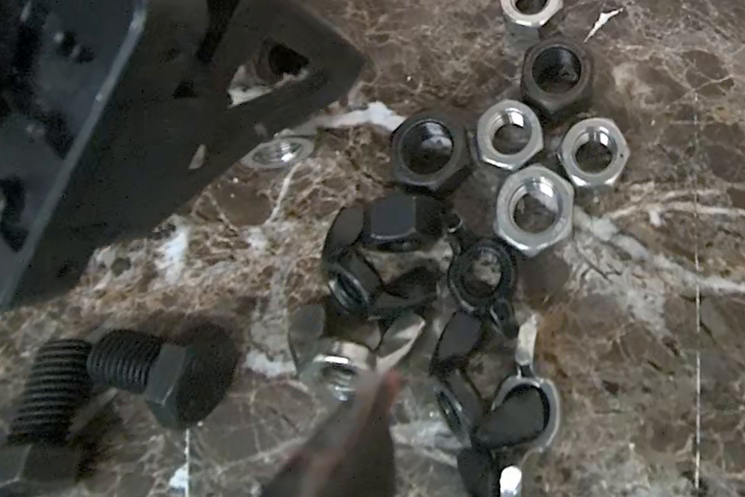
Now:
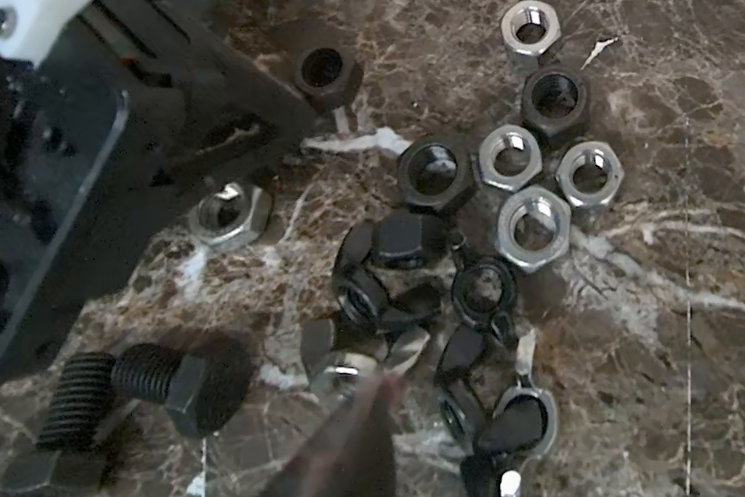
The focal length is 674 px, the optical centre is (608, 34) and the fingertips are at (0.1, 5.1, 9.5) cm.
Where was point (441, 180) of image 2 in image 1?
[437, 158]
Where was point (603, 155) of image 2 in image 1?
[608, 132]
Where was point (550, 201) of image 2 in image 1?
[552, 181]
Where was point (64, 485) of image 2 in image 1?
[37, 480]
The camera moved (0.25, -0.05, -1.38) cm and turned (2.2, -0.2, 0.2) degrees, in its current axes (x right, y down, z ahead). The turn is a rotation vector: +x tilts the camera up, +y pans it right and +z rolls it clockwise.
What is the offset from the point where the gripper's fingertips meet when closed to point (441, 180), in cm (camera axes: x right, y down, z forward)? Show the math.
Match in image 1: (437, 158)
Lens distortion: small
With the camera's turn undone = (437, 158) rotated by (-2.2, 0.2, -0.2) degrees = (439, 185)
Parallax in y = 185 − 180 = 5 px, too small to triangulate
Depth ≈ 23.4 cm
Right of the camera ≈ -5.8 cm
Down from the camera ≈ 4.7 cm
Offset = (right, down, depth) − fingertips = (-5.8, 4.7, 23.4) − (0.1, 5.1, 9.5) = (-5.9, -0.4, 13.9) cm
Between the fingers? no
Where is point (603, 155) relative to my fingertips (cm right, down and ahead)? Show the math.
Match in image 1: (608, 132)
Lens distortion: small
With the camera's turn undone = (608, 132) rotated by (-2.2, 0.2, -0.2) degrees = (611, 159)
Parallax in x = 611 − 603 = 8 px, too small to triangulate
Depth ≈ 23.0 cm
Right of the camera ≈ -0.2 cm
Down from the camera ≈ 3.8 cm
Offset = (right, down, depth) − fingertips = (-0.2, 3.8, 23.0) − (0.1, 5.1, 9.5) = (-0.3, -1.3, 13.5) cm
Between the fingers? no
